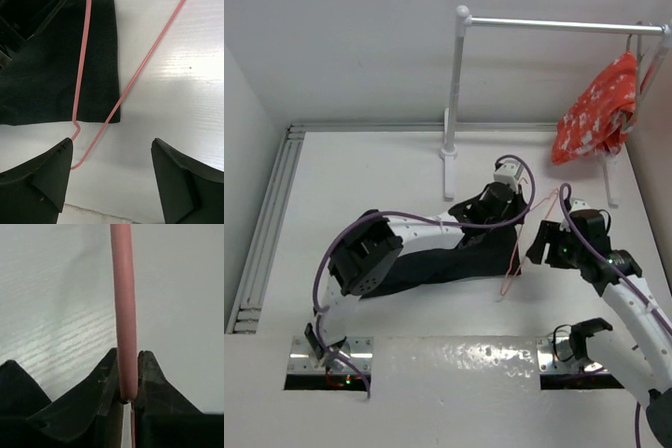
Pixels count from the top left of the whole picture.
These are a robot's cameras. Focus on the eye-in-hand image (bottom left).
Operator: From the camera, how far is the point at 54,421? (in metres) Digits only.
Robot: 0.079
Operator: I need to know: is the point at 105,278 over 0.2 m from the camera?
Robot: yes
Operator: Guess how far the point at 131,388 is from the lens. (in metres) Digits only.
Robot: 0.112
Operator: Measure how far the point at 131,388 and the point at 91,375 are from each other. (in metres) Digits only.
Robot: 0.013
